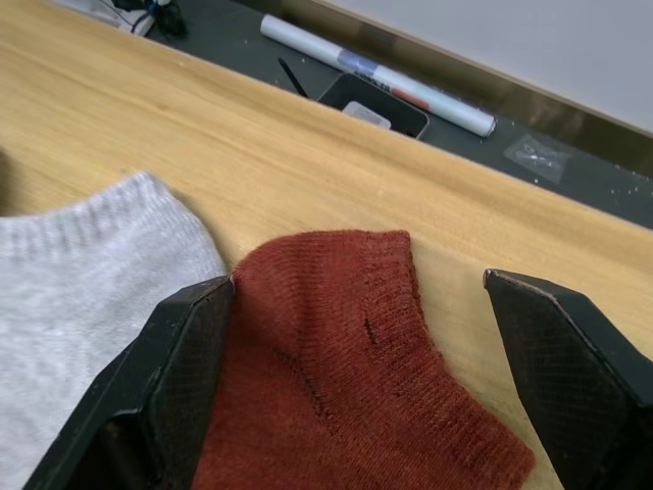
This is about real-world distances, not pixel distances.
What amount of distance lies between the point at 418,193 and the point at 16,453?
13.1 centimetres

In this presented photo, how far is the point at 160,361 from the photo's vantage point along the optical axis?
0.06m

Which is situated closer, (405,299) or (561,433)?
(561,433)

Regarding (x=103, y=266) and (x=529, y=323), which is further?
(x=103, y=266)

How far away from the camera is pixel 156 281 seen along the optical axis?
11.0cm

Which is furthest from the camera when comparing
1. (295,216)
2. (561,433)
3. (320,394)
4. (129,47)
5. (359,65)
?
(359,65)

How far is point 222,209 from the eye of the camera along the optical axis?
0.13 meters

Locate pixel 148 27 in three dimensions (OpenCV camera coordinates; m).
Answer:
(-0.417, -0.504, 0.926)

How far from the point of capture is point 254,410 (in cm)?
9.5

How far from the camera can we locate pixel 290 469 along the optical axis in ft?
0.29

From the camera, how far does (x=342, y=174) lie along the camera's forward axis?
0.448 ft

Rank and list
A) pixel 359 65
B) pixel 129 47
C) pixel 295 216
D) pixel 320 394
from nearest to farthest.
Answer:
pixel 320 394 < pixel 295 216 < pixel 129 47 < pixel 359 65

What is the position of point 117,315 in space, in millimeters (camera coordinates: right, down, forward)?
(-56, 20, 106)

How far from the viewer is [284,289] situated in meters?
0.10

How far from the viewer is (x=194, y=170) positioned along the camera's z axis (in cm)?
13.9

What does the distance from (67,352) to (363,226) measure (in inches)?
3.54

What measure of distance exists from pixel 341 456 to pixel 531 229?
9.0 cm

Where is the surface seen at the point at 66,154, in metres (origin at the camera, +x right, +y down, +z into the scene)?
(-0.094, -0.031, 0.143)

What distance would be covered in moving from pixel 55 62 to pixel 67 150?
4.8 cm

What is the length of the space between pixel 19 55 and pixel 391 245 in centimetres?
17.3

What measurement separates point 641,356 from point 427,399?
47 mm

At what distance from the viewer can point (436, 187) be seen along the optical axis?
13.3 cm

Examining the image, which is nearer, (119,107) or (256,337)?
(256,337)
